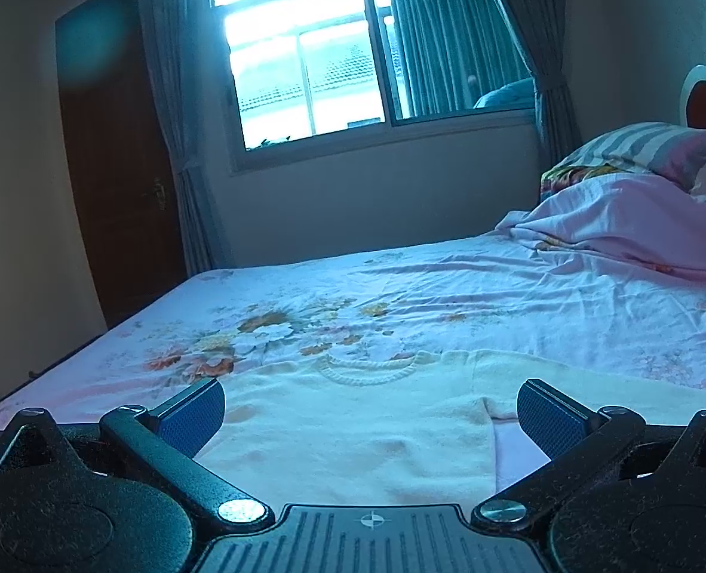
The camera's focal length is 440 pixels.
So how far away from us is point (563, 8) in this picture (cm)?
172.3 cm.
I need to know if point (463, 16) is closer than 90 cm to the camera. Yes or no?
No.
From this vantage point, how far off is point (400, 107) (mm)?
2261 mm.
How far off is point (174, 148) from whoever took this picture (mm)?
2224 mm.
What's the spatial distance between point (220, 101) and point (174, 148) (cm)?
36.7 cm.
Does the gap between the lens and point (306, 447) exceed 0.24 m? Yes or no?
Yes.
